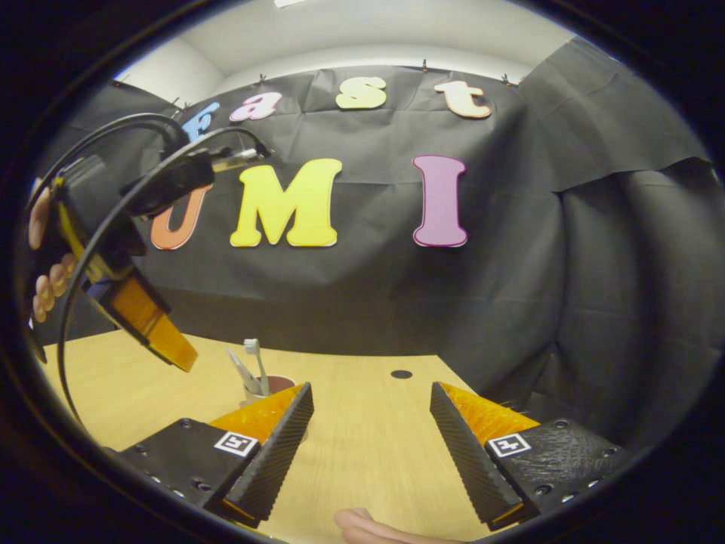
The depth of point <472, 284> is 25.6in.
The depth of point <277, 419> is 3.6in.
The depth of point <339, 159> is 27.1in.
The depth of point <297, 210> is 27.2in.
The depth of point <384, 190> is 26.0in.
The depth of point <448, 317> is 26.6in.
